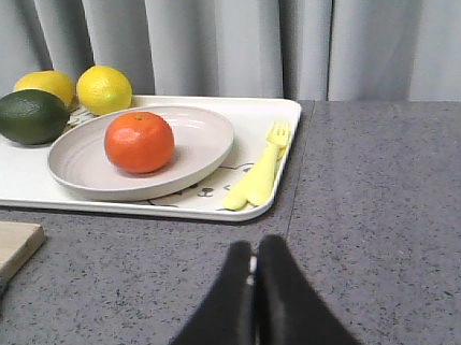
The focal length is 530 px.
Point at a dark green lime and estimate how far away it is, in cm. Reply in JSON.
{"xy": [28, 116], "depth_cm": 60.7}
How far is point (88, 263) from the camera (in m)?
0.44
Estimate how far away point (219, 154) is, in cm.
58.3
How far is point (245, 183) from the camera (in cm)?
51.4
